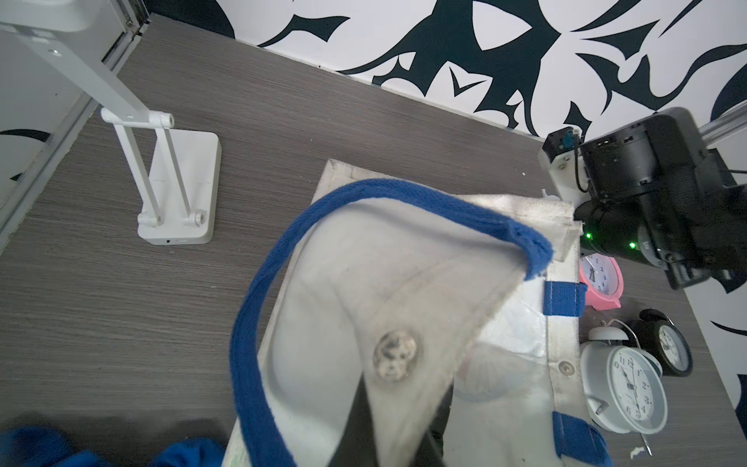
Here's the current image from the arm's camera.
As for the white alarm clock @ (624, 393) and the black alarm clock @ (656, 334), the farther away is the black alarm clock.
